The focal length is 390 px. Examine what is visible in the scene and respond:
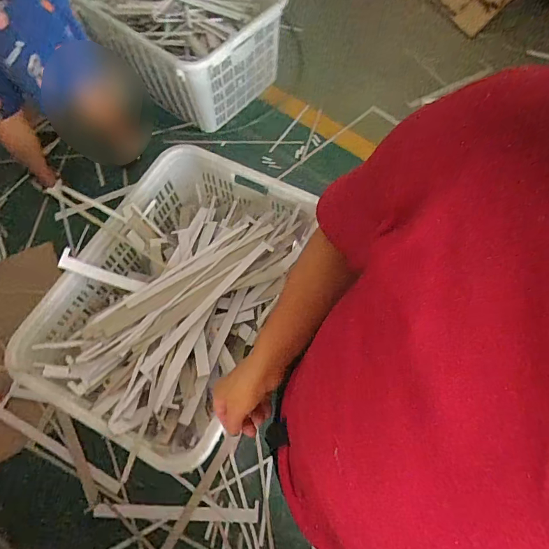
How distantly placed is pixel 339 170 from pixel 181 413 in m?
1.16

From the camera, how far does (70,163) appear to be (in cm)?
165.2

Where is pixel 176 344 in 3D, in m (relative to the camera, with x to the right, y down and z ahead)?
(-0.269, 0.192, 1.080)

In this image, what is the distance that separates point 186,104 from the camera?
5.639 feet

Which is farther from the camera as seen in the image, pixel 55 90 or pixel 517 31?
pixel 517 31

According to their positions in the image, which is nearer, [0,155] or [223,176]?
[223,176]

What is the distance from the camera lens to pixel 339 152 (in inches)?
67.47

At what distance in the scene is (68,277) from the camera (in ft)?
3.72

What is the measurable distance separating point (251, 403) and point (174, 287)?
0.75 meters

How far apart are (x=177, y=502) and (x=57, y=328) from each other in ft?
2.12

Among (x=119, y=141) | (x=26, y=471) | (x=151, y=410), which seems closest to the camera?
(x=151, y=410)

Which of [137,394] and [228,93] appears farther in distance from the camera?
[228,93]

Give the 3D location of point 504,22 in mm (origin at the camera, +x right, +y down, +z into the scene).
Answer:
(1059, -1158, 1812)

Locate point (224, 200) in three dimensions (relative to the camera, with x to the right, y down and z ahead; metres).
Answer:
(-0.178, -0.265, 1.405)

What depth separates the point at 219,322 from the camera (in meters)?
1.13

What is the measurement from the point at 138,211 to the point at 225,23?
3.075 ft

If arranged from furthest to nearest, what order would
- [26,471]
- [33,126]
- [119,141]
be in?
[119,141] > [33,126] > [26,471]

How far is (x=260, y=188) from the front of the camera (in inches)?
49.75

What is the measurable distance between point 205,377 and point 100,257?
52.0 cm

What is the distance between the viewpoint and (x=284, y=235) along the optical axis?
3.975ft

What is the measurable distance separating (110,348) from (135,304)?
14.4cm

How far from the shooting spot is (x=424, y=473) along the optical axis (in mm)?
278

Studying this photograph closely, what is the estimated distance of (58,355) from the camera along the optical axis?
1.10 meters
